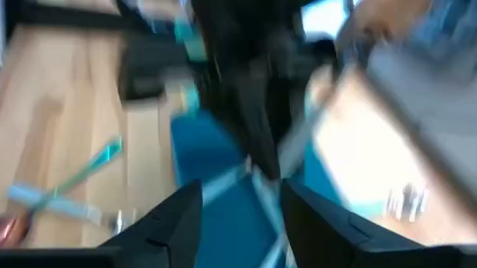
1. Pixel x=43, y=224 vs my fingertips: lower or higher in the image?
lower
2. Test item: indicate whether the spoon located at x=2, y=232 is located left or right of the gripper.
left
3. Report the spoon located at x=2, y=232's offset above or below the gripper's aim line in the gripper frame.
103 millimeters down
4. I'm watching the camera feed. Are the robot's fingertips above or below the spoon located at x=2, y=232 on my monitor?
above
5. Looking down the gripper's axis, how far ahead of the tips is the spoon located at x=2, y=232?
109 millimeters
